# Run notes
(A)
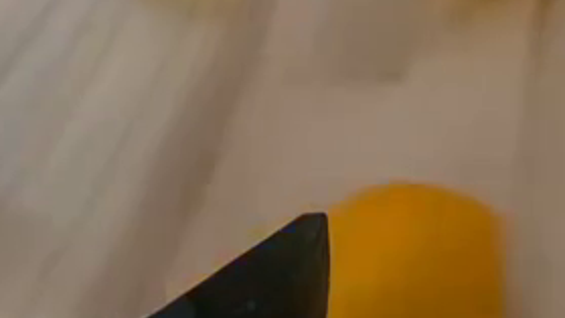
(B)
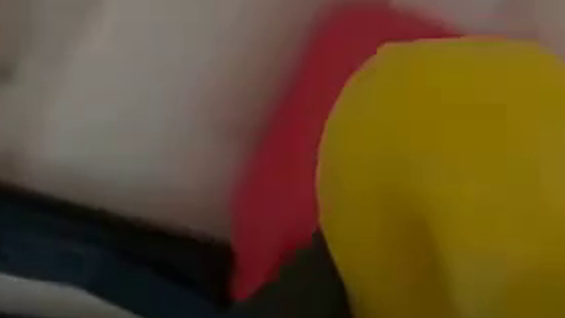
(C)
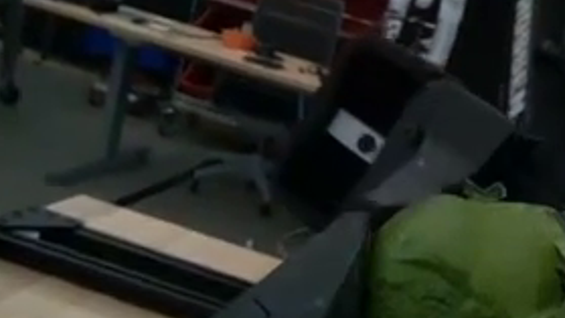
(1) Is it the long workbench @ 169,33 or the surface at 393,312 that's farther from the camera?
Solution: long workbench @ 169,33
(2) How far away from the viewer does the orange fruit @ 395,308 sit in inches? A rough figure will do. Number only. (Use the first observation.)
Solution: 6
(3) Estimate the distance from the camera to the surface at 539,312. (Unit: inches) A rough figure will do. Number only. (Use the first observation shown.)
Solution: 7
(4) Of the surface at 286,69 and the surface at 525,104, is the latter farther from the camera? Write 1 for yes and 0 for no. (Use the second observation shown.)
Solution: 0
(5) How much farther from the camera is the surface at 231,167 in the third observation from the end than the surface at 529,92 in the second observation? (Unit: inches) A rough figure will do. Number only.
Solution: 7
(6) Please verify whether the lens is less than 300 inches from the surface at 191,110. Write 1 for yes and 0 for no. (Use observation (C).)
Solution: 1
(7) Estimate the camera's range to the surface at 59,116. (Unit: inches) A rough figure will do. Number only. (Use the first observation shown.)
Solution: 12
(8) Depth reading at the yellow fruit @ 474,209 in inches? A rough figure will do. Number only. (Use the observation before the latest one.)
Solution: 3
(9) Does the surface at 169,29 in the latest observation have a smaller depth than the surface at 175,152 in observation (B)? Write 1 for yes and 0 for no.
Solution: 0
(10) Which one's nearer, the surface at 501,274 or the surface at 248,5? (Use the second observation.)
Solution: surface at 501,274
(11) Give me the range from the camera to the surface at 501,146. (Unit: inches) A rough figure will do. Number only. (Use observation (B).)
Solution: 3
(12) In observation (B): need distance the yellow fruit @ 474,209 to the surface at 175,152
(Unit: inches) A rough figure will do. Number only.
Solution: 8
